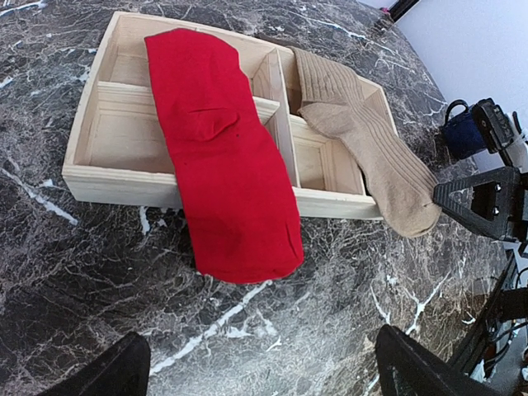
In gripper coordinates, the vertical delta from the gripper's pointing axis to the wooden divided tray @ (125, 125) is 5.3cm up.
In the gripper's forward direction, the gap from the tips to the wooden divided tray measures 16.2cm.
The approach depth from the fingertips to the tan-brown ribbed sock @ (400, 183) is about 16.5cm.
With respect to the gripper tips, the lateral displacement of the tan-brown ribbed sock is 13.2cm right.
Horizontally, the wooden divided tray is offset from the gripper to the left.
